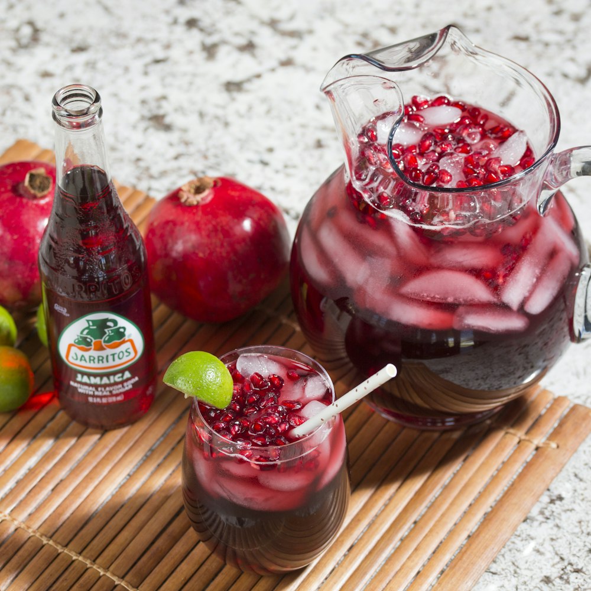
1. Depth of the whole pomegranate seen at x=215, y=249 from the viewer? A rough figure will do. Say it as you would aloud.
ninety-three centimetres
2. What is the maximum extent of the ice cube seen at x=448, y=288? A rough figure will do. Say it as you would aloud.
five centimetres
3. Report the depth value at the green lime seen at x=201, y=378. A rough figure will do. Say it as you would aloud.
seventy-six centimetres
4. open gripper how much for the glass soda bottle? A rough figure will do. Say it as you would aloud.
six centimetres
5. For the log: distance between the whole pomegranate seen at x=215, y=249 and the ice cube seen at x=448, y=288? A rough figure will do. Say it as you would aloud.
nineteen centimetres
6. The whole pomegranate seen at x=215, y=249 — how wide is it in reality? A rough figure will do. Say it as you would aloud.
nine centimetres
